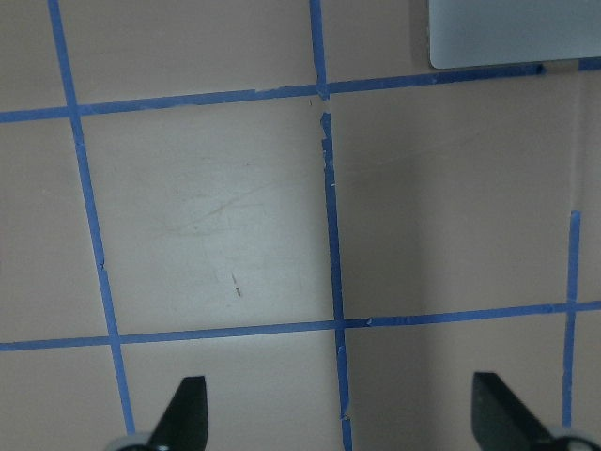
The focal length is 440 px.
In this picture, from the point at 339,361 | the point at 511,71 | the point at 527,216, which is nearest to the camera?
the point at 511,71

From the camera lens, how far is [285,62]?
40.5 centimetres

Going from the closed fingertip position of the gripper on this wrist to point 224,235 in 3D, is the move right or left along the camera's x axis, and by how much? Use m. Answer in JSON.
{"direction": "left", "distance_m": 0.092}

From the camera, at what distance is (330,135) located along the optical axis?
419 millimetres

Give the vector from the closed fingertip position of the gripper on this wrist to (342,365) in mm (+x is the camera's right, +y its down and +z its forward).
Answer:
(30, 93, 311)

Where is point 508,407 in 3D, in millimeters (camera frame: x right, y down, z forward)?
(57, 50, 121)

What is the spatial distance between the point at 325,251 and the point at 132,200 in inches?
7.87

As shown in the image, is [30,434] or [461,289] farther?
[30,434]

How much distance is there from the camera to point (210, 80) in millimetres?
410

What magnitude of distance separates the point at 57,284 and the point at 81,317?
0.042 meters

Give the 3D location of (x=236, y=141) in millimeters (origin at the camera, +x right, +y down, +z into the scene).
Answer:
(-65, -83, 422)

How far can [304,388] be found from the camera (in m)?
0.478

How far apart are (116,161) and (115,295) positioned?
0.462 feet

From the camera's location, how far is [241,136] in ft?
1.380

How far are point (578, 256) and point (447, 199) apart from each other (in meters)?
0.149

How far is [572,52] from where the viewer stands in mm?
393

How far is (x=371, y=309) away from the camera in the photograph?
0.457 metres

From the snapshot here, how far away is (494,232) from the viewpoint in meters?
0.437

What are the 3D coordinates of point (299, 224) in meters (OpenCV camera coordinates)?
(-0.004, -0.003, 0.439)

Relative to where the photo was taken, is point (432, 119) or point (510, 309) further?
point (510, 309)

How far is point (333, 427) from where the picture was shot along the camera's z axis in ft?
1.602

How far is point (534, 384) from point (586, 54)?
33.8cm

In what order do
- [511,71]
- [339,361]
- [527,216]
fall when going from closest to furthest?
[511,71] → [527,216] → [339,361]

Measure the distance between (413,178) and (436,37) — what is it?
128 mm

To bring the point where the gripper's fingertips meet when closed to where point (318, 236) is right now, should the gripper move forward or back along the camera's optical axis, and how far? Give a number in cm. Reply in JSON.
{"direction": "forward", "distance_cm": 28.1}

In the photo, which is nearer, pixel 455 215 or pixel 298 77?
pixel 298 77

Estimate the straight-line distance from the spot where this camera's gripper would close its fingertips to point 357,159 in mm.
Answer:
294
